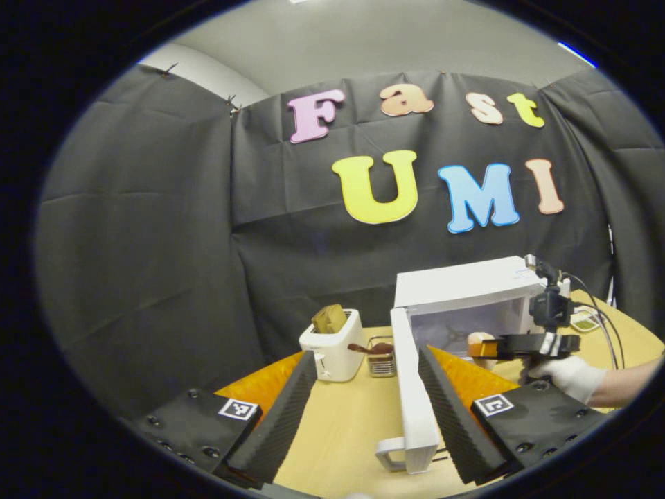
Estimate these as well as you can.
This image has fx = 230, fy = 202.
* **depth reading for pixel column 357, row 305:** 35.8 in
* **z offset pixel column 476, row 190 from pixel column 479, row 296:** 15.3 in
* **pixel column 256, row 129 depth value:** 39.1 in
